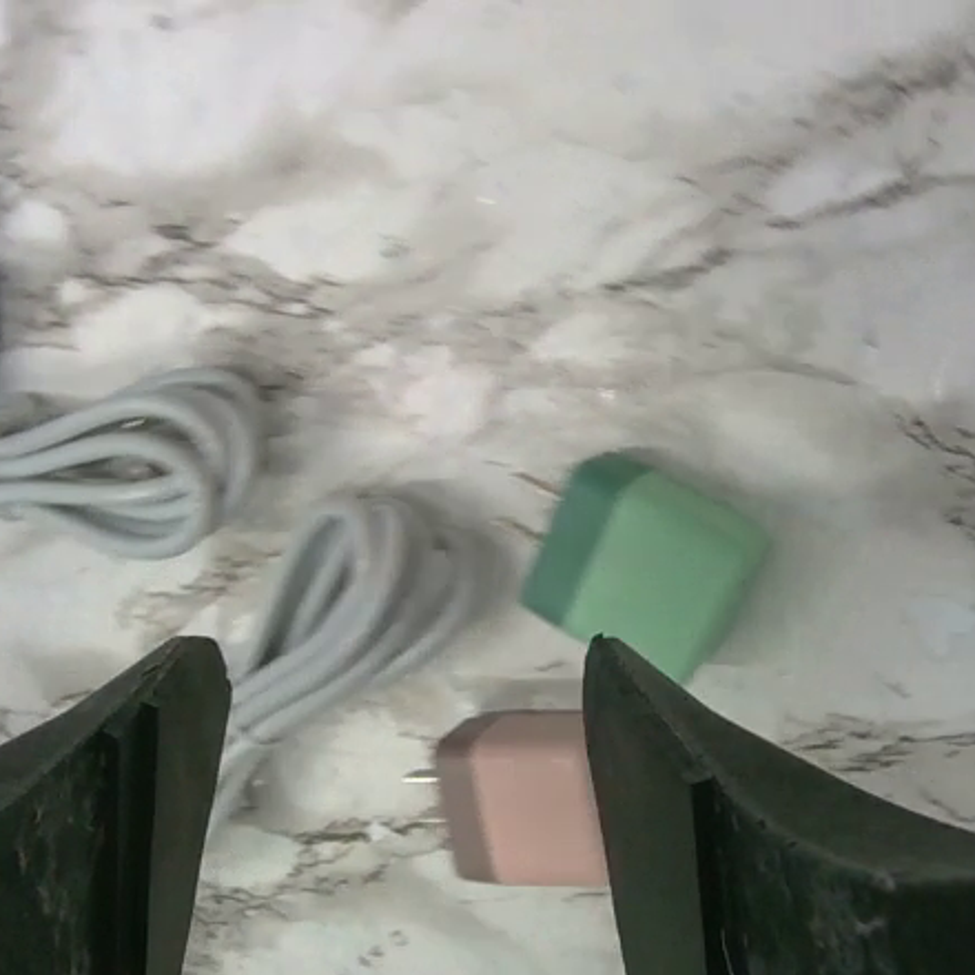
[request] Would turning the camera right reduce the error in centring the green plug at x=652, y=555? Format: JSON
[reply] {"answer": "yes"}
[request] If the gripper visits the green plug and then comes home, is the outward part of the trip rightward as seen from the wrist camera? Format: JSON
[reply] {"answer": "yes"}
